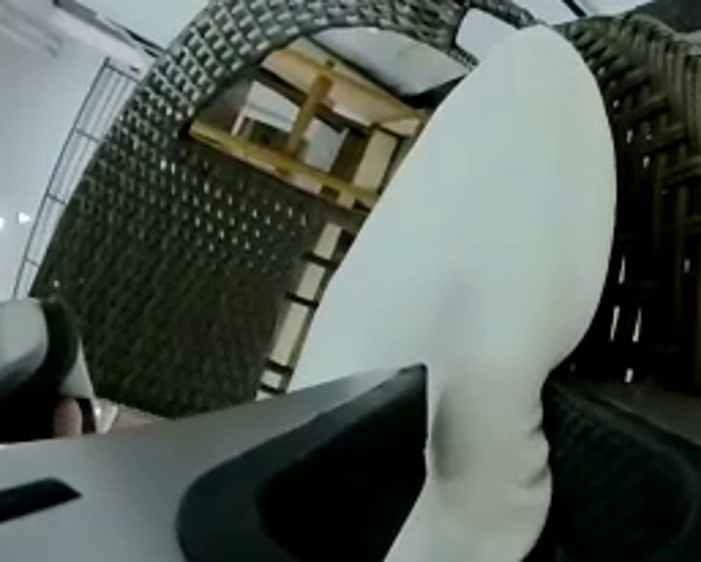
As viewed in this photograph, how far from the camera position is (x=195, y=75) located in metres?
0.39

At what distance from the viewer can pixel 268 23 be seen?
33.9cm

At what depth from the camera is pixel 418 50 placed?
3.403ft

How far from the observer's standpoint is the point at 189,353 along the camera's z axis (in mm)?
447

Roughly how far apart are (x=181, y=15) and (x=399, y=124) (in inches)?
50.69

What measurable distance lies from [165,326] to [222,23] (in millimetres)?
302

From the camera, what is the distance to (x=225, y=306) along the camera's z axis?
445 millimetres

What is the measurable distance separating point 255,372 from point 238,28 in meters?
0.34

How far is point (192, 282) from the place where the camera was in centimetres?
44.2

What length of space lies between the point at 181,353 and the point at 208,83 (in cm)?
27.0

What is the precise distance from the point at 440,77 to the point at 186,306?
105.0 centimetres

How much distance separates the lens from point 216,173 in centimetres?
42.8

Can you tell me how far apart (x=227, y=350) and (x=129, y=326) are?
0.10 metres

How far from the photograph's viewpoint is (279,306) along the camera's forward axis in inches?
17.56

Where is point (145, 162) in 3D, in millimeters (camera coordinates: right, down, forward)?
(-221, -114, 431)

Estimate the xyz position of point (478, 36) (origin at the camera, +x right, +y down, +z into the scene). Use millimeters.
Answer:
(83, -171, 247)

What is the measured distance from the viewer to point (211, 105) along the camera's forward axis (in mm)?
410

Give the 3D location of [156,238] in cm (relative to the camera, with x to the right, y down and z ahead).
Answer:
(-20.2, -3.7, 44.0)
